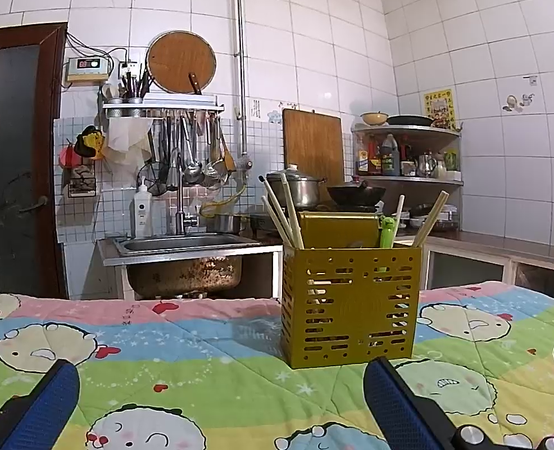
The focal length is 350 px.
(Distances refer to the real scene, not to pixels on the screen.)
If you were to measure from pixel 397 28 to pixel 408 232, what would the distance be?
1.703 meters

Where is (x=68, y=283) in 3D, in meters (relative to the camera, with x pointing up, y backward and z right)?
(-0.261, -1.400, -0.972)

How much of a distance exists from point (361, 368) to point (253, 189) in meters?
1.507

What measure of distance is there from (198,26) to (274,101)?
60.5cm

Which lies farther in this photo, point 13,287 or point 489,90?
point 489,90

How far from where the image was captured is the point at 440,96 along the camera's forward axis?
7.000 feet

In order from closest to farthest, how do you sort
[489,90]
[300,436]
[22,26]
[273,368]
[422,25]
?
[300,436], [273,368], [22,26], [489,90], [422,25]

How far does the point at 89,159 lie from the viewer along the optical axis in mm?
1336

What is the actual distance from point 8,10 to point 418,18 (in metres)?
2.651

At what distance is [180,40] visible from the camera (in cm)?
158.9

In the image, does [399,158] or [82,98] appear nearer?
[82,98]

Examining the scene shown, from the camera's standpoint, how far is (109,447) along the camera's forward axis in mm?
194

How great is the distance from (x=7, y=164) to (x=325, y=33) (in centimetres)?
205.5

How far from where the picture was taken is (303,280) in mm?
348

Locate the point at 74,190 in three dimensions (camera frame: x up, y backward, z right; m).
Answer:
(0.164, -1.250, -0.820)

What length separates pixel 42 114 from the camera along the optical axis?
4.239 ft

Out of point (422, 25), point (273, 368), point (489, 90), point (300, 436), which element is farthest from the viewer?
point (422, 25)

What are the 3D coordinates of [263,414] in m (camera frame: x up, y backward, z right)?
(-0.158, -0.261, -0.007)

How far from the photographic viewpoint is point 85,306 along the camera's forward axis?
19.11 inches

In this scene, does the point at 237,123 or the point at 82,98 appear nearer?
the point at 82,98

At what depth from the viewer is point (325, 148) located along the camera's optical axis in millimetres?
2080

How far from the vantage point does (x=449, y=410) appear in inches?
9.90

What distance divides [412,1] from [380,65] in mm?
651
